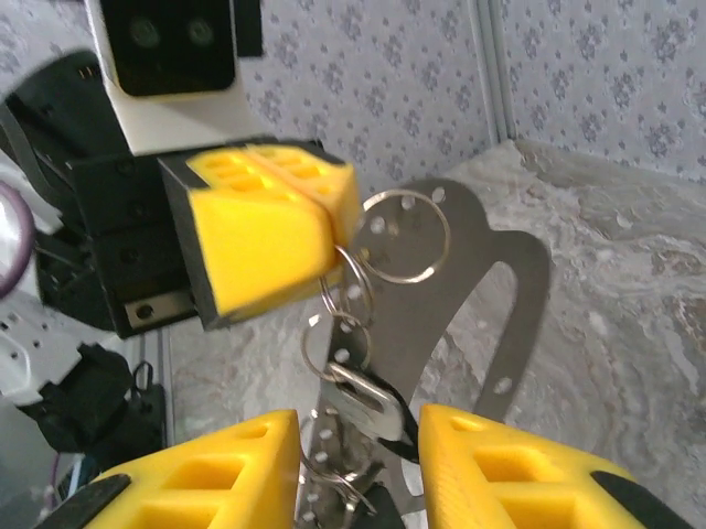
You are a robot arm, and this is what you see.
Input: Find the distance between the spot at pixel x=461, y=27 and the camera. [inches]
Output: About 30.1 inches
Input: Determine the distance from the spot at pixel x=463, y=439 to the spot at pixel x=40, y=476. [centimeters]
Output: About 63.8 centimeters
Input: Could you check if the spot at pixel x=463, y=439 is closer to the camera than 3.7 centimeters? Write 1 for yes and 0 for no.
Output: 0
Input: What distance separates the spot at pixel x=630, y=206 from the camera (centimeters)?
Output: About 55.8 centimeters
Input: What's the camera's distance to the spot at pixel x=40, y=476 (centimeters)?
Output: About 51.6 centimeters
